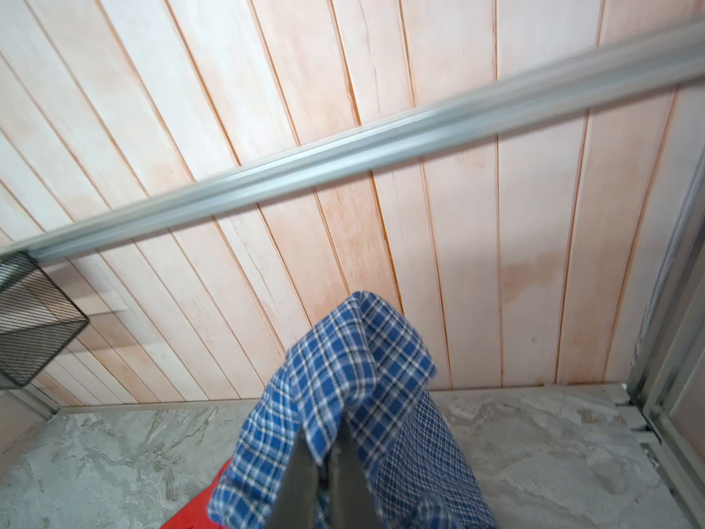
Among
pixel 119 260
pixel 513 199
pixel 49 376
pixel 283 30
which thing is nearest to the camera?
pixel 283 30

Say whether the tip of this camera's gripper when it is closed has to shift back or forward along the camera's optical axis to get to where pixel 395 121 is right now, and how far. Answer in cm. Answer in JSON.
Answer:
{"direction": "forward", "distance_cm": 16.0}

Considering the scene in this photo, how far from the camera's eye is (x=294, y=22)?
9.82 inches

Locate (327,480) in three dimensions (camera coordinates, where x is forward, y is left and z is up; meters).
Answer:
(0.069, 0.006, -0.046)

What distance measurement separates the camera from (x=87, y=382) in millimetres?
611

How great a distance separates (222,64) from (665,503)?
598mm

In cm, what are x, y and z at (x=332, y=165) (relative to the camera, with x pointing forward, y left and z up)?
(27.2, 2.1, 8.6)

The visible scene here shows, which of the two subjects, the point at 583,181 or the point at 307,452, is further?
the point at 583,181

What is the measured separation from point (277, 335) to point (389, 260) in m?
0.22

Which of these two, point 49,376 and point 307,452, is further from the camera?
point 49,376

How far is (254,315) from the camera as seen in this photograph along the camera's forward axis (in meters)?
0.45

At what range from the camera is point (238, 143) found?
1.010 feet

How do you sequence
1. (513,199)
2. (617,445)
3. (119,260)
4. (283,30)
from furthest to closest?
(119,260) > (617,445) > (513,199) > (283,30)

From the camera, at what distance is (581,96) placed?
0.23m

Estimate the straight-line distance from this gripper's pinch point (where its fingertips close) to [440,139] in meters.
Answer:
0.23

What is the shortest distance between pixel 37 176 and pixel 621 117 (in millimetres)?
649

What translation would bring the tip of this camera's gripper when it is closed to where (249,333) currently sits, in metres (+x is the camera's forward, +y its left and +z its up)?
(0.380, 0.161, -0.057)

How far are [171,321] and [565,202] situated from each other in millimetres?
565

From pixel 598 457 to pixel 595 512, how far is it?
56 millimetres

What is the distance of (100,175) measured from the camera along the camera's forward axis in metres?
0.34

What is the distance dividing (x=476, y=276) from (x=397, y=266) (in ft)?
0.32

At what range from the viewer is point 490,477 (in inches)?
15.08

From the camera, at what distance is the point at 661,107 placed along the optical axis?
269 millimetres

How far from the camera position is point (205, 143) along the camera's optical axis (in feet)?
1.02

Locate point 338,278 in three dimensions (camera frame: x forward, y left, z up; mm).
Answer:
(400, 22, -17)

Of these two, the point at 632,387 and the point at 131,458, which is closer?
the point at 632,387

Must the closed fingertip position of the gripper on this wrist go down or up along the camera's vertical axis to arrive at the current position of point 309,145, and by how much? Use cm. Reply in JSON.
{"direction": "up", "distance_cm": 15.4}
